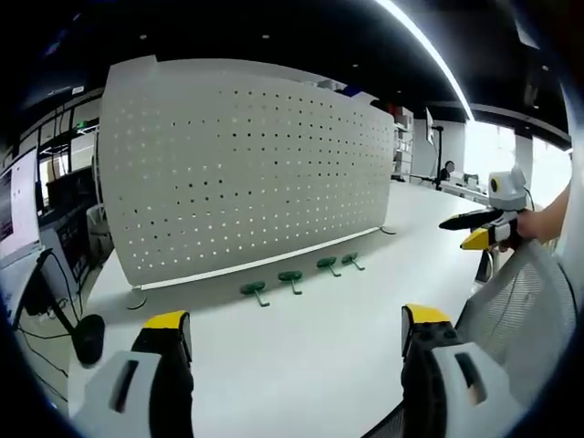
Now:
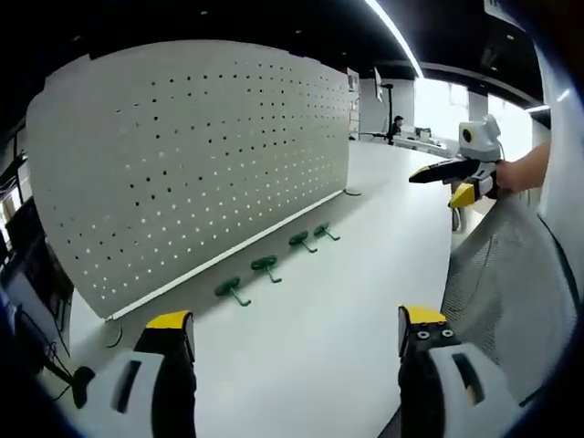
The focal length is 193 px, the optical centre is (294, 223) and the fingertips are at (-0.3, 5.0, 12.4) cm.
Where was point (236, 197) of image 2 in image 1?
[278, 215]
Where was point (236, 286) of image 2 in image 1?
[260, 289]
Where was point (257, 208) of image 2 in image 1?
[295, 229]
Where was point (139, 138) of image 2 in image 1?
[201, 148]
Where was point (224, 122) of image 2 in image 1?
[277, 149]
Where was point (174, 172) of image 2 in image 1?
[227, 182]
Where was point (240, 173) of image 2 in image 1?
[284, 196]
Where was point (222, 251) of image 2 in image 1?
[256, 259]
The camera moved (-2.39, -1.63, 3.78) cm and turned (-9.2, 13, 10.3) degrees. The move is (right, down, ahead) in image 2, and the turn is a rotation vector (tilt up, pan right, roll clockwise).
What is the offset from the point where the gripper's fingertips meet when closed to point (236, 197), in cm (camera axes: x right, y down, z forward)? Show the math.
In image 1: (278, 215)
Lens distortion: small
With the camera's turn undone = (278, 215) rotated by (9.2, -13, -10.3) degrees = (227, 190)
Parallax in x = 227 - 236 = -9 px, too small to triangulate
Estimated depth ≈ 32.2 cm
Right of the camera ≈ -9.9 cm
Down from the camera ≈ -4.4 cm
From the fingertips = (right, down, depth) - fingertips = (-9.9, -4.4, 32.2) - (-0.3, 5.0, 12.4) = (-9.6, -9.4, 19.8) cm
Between the fingers? no
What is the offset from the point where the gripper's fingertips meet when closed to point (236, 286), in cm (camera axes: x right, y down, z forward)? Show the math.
In image 1: (260, 289)
Lens distortion: small
With the camera's turn undone = (260, 289) rotated by (9.2, -13, -10.3) degrees = (225, 268)
Parallax in y = 268 - 286 = -18 px
Pixels from centre = 268 - 223 = 45 px
Depth = (focal length * move down - pixels from centre * move ahead) / parallax = (193 * (-1.63) - 45 * 3.78) / (-18) = (-314.59 - 170.1) / (-18) = -484.69 / (-18) = 26.9 cm
Right of the camera ≈ -8.7 cm
Down from the camera ≈ 9.5 cm
From the fingertips = (right, down, depth) - fingertips = (-8.7, 9.5, 26.9) - (-0.3, 5.0, 12.4) = (-8.4, 4.5, 14.5) cm
Between the fingers? no
